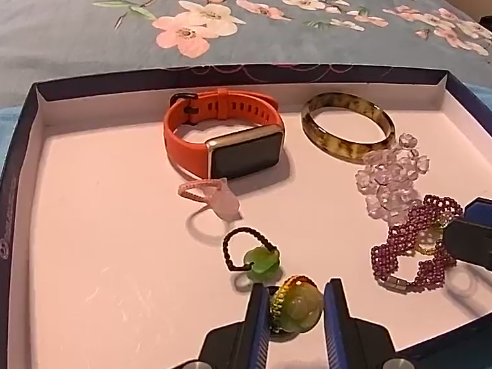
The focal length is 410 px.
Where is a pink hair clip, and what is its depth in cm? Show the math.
Position in the image: (211, 192)
Endpoints: (191, 180), (239, 207)
Apparent size = sqrt((239 - 191)^2 + (207 - 180)^2) = 55 px
Physical size ≈ 2.7 cm
Depth = focal length * physical size / apparent size = 410 * 2.7 / 55 = 20.1 cm
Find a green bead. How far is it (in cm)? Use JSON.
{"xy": [302, 307], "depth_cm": 12.0}
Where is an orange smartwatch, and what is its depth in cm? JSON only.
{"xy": [240, 154], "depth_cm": 19.8}
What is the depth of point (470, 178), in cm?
25.1
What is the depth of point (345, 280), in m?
0.18
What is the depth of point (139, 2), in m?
0.45
